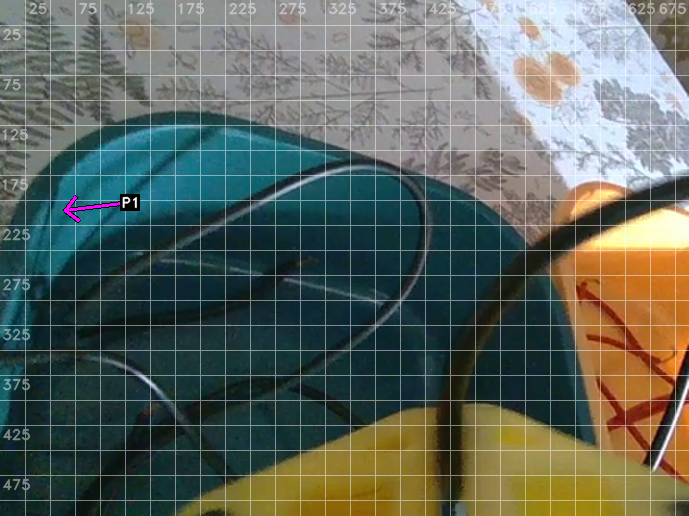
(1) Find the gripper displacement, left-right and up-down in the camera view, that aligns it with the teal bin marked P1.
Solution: 9.2 centimetres to the left, 0.6 centimetres up
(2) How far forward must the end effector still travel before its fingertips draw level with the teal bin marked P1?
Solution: 6.6 centimetres
